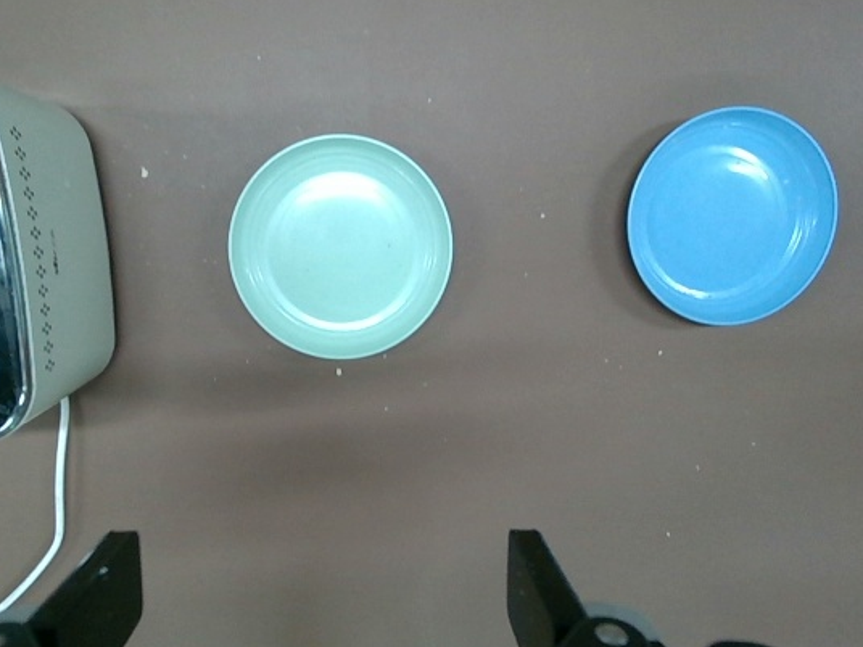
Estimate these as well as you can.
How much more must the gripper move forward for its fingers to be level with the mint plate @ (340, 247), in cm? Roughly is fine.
Something like 42 centimetres.
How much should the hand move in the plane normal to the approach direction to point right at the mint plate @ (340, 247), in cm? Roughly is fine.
It's 1 centimetre to the left and 8 centimetres up.
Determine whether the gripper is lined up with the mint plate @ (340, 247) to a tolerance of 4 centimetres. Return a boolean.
false
